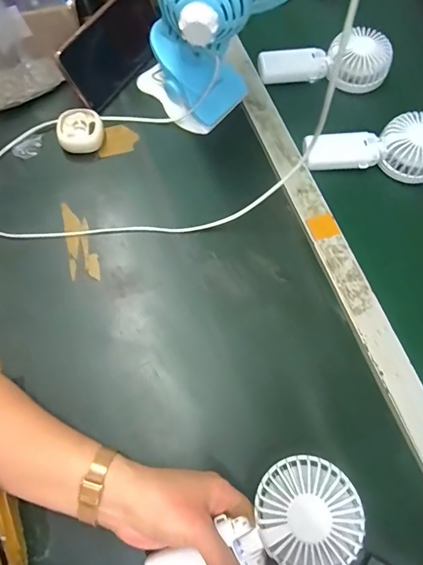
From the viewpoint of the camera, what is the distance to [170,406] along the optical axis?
40.5 centimetres

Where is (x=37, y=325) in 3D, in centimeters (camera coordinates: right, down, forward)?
(-18.5, 4.5, 42.5)

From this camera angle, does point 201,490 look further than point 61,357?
No

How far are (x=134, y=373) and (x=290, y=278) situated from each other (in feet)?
0.66

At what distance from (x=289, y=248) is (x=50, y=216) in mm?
281

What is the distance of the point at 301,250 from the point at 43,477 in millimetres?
343

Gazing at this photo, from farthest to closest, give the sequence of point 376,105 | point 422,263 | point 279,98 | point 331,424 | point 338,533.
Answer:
point 422,263 → point 376,105 → point 279,98 → point 331,424 → point 338,533

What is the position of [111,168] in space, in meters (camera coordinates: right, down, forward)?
(-0.125, -0.142, 0.498)

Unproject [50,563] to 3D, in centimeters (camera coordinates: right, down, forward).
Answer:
(-14.1, 24.6, 35.2)

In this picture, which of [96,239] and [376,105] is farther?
[376,105]

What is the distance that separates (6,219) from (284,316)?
336 millimetres

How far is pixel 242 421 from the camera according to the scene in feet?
1.31

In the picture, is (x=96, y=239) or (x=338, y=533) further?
(x=96, y=239)

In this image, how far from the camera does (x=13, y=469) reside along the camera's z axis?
1.070 ft

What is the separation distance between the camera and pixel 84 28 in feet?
1.58

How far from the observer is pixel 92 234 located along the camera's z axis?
0.47 m

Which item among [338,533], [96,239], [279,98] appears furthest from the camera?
[279,98]

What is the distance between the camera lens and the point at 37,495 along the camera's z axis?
1.070ft

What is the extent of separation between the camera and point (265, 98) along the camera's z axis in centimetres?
54.5

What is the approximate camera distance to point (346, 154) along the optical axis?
1.649 ft

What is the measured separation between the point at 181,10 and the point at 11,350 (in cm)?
36.3

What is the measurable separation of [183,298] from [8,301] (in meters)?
0.19

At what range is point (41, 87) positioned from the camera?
52.1 centimetres
